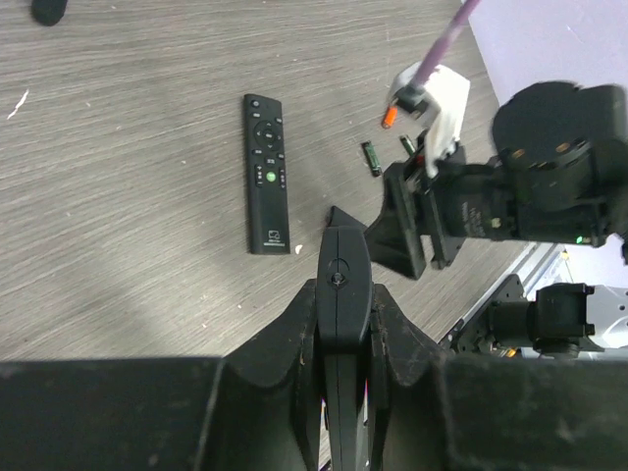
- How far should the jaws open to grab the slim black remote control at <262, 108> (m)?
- Close to 0.036m.
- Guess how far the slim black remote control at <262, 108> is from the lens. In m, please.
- Its depth is about 0.400m.
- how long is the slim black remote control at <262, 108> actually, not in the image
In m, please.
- 0.150m or so.
